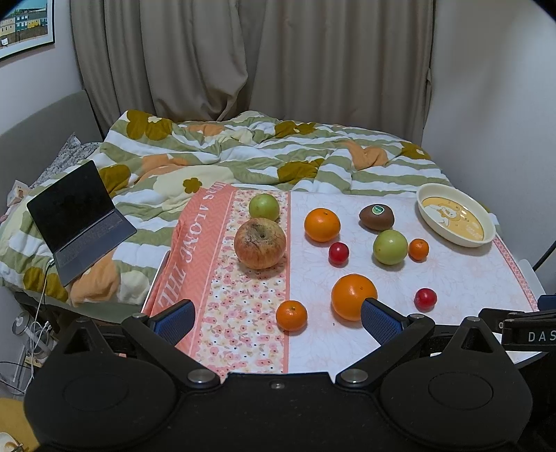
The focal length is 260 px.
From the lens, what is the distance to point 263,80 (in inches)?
50.42

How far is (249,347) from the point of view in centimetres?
28.3

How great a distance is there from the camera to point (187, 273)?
36.1 centimetres

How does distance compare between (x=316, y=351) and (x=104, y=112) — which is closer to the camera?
(x=316, y=351)

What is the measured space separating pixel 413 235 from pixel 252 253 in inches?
11.77

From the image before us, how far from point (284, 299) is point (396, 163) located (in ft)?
3.144

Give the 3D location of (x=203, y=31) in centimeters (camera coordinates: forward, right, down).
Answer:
(97.2, -38.5, -109.7)

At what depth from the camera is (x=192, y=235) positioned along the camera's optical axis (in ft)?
1.352

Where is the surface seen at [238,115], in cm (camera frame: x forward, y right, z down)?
(141.0, -23.3, -75.7)

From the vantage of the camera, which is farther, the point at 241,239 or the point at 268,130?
the point at 268,130

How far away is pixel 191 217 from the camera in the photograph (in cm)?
43.6

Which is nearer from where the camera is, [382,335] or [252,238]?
[382,335]

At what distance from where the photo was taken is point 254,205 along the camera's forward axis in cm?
42.1

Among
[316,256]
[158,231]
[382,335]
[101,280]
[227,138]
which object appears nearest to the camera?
[382,335]

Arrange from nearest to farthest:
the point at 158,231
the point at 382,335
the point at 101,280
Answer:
the point at 382,335 < the point at 101,280 < the point at 158,231

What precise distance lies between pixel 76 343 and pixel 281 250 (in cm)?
28.9

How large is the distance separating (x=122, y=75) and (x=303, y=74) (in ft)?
3.587

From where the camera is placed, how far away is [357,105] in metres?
1.395

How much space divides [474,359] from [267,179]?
0.873m

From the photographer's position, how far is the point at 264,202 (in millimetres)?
420

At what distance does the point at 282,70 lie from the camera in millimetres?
1260

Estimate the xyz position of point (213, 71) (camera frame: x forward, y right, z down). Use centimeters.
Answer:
(113.9, -34.2, -91.4)

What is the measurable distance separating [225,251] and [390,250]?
248 mm
